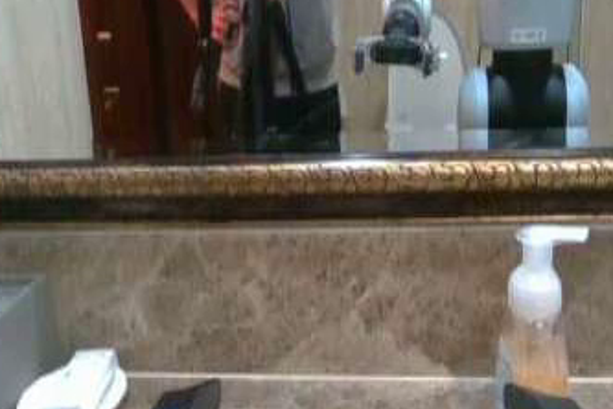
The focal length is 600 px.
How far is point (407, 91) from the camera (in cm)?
207.0
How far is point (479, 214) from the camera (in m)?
0.494
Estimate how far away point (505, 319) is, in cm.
42.5
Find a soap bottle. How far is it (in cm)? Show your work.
Pixel: (532, 345)
Edge pixels: (498, 340), (566, 348)
Apparent size = √((566 - 498)² + (348 - 340)²) = 68 px
Real size ≈ 4.5 cm
Depth = focal length × real size / apparent size = 600 × 4.5 / 68 = 39.7 cm
